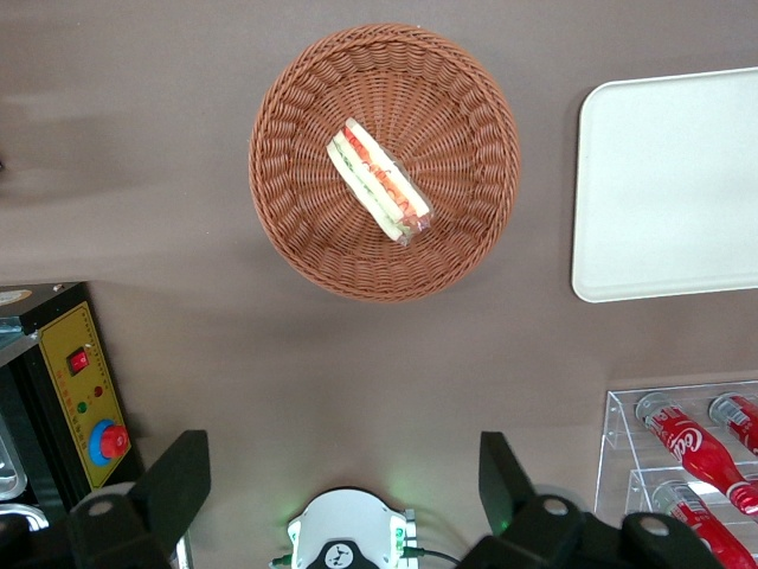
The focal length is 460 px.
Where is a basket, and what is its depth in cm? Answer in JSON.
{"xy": [296, 225], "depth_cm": 54.5}
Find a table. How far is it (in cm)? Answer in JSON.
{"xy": [142, 142], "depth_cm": 53.5}
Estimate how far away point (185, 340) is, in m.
0.62
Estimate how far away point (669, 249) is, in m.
0.58
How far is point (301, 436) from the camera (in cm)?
68.0
